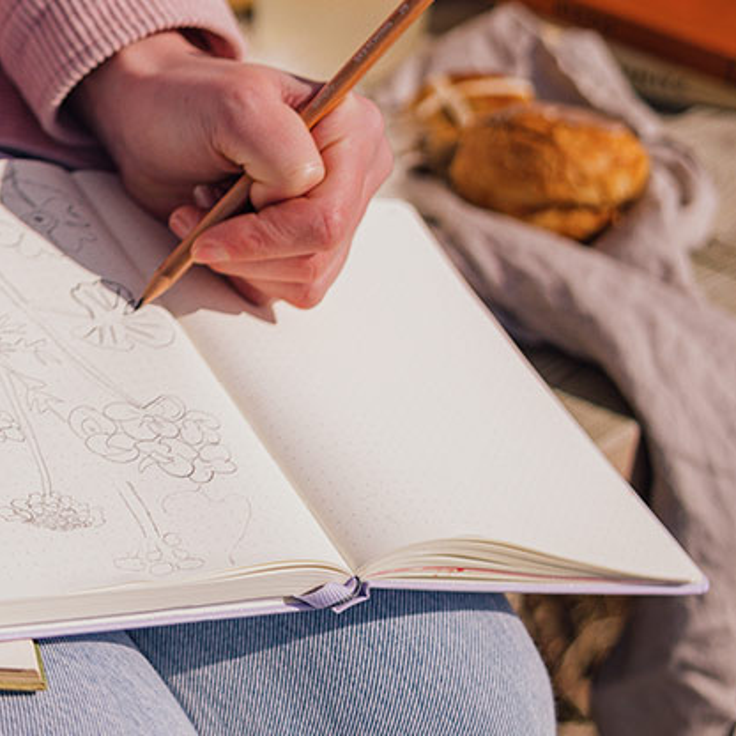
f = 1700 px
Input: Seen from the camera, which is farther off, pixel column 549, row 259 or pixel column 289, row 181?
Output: Pixel column 549, row 259
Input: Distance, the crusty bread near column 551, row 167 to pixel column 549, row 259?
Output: 5.1cm
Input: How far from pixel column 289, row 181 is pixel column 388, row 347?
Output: 7.3cm
